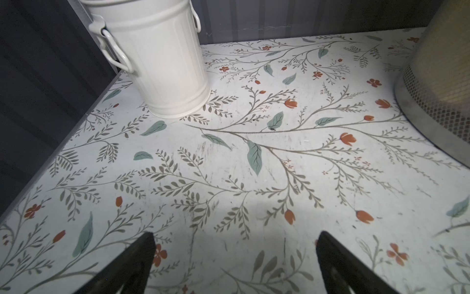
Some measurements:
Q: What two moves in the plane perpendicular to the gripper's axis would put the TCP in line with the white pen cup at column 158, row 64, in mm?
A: Left by 76 mm, up by 83 mm
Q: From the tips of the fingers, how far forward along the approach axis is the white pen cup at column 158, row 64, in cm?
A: Roughly 11.7 cm
